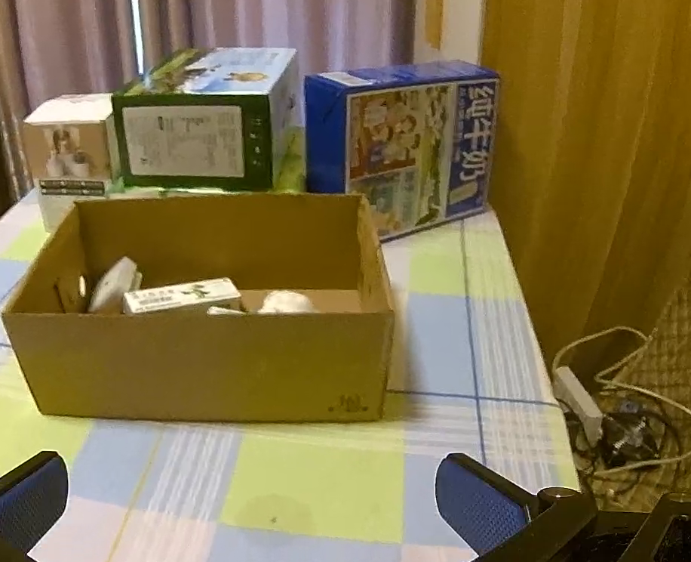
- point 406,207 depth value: 78.6 centimeters
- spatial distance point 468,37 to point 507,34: 9.4 centimeters
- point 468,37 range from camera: 86.5 centimeters
